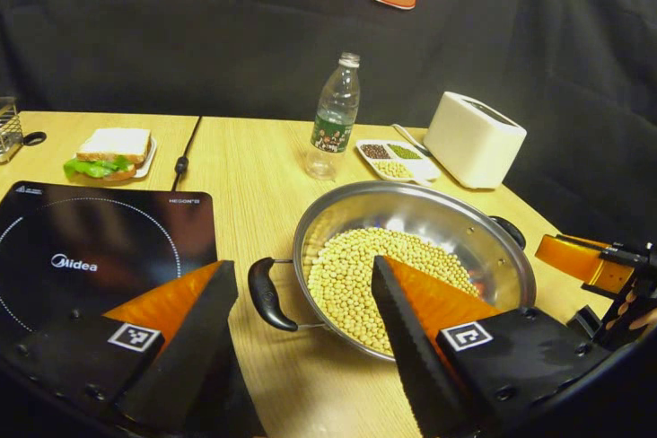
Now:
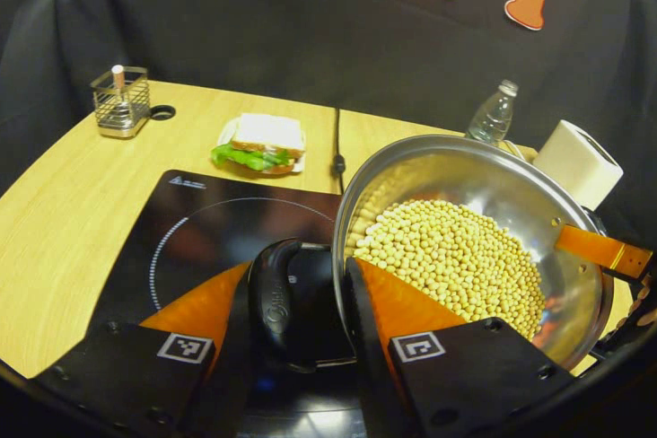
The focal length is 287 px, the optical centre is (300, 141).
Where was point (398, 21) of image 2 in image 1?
[253, 20]
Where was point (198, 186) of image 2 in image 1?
[36, 192]
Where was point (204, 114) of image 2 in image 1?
[71, 136]
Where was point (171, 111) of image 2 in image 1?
[43, 136]
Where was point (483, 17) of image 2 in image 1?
[347, 3]
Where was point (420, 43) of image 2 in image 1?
[279, 40]
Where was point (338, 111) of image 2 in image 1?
[201, 119]
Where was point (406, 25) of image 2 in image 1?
[261, 24]
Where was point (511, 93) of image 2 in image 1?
[353, 65]
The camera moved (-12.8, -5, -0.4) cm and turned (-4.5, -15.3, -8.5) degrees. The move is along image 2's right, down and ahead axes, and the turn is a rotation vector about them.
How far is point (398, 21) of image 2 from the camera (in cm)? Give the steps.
Same point in image 1: (253, 20)
Lens distortion: too large to triangulate
Depth by eye ≈ 59.1 cm
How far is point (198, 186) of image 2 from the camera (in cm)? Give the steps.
Same point in image 1: (36, 192)
Lens distortion: too large to triangulate
Depth by eye ≈ 30.8 cm
